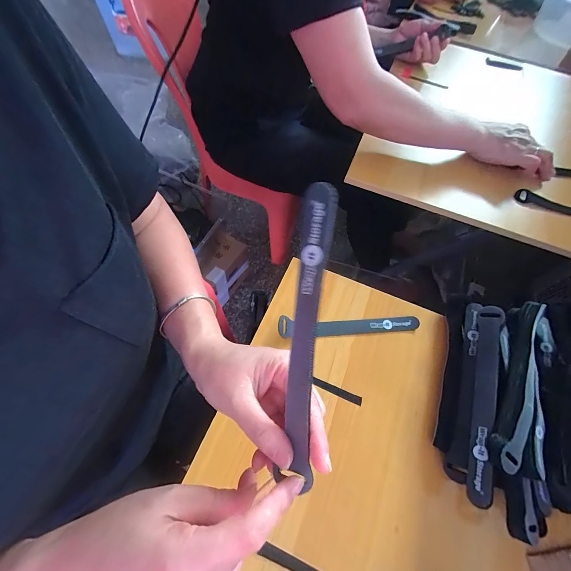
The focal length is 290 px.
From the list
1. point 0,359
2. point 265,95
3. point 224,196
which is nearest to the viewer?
point 0,359

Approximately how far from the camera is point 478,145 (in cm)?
49.3

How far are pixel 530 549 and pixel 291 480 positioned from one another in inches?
12.24

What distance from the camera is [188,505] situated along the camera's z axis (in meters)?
0.182

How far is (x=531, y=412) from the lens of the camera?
0.959 feet

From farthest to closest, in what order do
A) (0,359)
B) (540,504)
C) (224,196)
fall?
(224,196) > (540,504) > (0,359)

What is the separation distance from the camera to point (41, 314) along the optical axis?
6.92 inches

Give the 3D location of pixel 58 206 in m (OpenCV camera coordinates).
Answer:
(-0.137, -0.048, 0.176)

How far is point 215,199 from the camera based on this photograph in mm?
1091

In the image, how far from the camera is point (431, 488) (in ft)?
1.031

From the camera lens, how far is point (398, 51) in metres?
0.718

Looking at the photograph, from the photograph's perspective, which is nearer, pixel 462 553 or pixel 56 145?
pixel 56 145

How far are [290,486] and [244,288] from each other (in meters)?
0.808

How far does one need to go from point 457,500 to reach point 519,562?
0.073 metres

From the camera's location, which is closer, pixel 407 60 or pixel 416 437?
pixel 416 437

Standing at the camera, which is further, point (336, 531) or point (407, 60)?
point (407, 60)

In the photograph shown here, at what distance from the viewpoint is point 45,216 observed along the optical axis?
0.559 feet

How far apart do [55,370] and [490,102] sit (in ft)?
4.363

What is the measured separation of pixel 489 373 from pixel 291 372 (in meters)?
0.261

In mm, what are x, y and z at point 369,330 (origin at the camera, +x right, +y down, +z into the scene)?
(113, 60, 388)

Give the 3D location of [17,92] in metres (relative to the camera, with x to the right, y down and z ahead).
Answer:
(-0.149, -0.108, 0.162)

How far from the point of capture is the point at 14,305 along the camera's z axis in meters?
0.168

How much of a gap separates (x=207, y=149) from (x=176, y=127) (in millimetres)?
403
